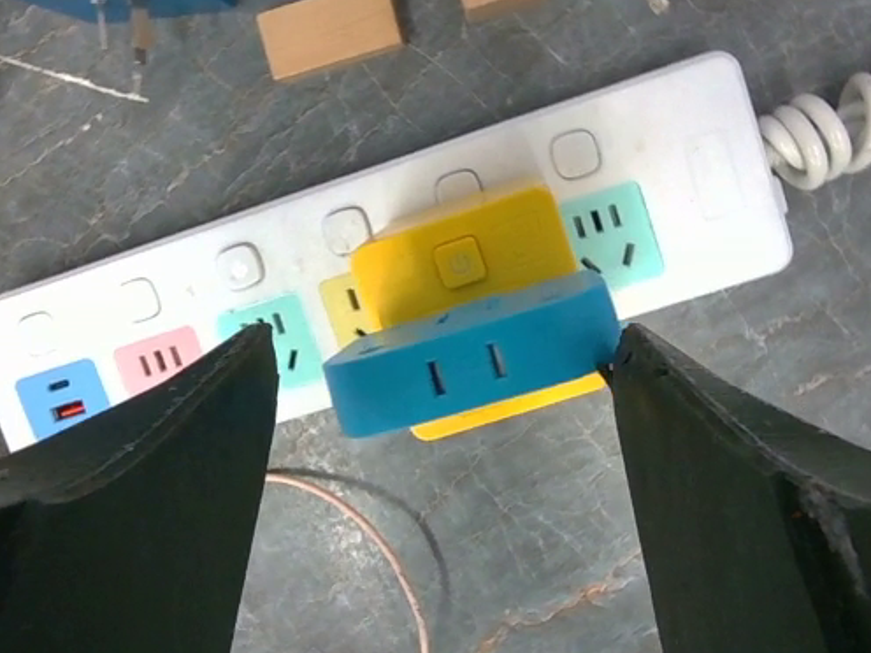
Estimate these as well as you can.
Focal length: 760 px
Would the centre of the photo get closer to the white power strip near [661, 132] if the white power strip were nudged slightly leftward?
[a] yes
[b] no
a
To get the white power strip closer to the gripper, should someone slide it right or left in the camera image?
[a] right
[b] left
b
